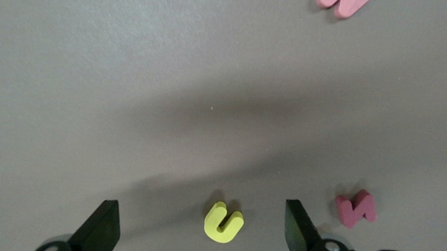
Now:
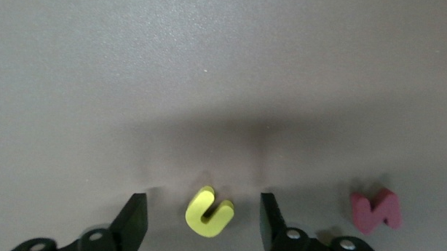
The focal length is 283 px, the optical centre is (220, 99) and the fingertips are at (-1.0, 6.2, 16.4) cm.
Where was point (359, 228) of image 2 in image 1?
[344, 223]
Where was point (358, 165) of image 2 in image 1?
[341, 173]
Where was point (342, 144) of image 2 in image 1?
[327, 158]
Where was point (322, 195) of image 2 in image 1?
[314, 199]
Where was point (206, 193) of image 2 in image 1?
[220, 208]
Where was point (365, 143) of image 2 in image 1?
[345, 156]
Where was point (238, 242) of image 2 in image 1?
[247, 243]
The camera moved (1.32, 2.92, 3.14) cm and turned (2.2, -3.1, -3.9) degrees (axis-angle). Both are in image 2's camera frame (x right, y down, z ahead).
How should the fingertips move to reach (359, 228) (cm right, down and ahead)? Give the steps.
Same point in image 1: (344, 223)
Lens distortion: small
Without the rotation = (344, 223) rotated by (-2.2, 3.1, 3.9) degrees = (356, 249)
Shift in y = 249 - 228 = 21 px
Pixels from centre = 249 - 99 = 150 px
Depth = (focal length × move down - pixels from centre × move ahead) / shift = (283 × 2.92 - 150 × 3.14) / 21 = (826.36 - 471) / 21 = 355.36 / 21 = 16.9 cm
Right of the camera = (x - centre x) × depth / focal length = (359 - 220) × 16.9 / 283 = 8.3 cm
Down from the camera = (y - centre y) × depth / focal length = (228 - 99) × 16.9 / 283 = 7.7 cm
From the fingertips = (right, down, depth) - fingertips = (8.3, 7.7, 16.9) - (-1.0, 6.2, 16.4) = (9.3, 1.5, 0.5) cm
Between the fingers? no
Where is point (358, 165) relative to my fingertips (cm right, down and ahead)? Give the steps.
Same point in image 1: (341, 173)
Lens distortion: small
Without the rotation = (341, 173) rotated by (-2.2, 3.1, 3.9) degrees = (355, 196)
Shift in y = 196 - 165 = 31 px
Pixels from centre = 196 - 99 = 97 px
Depth = (focal length × move down - pixels from centre × move ahead) / shift = (283 × 2.92 - 97 × 3.14) / 31 = (826.36 - 304.58) / 31 = 521.78 / 31 = 16.8 cm
Right of the camera = (x - centre x) × depth / focal length = (358 - 220) × 16.8 / 283 = 8.2 cm
Down from the camera = (y - centre y) × depth / focal length = (165 - 99) × 16.8 / 283 = 3.9 cm
From the fingertips = (right, down, depth) - fingertips = (8.2, 3.9, 16.8) - (-1.0, 6.2, 16.4) = (9.2, -2.3, 0.4) cm
Between the fingers? no
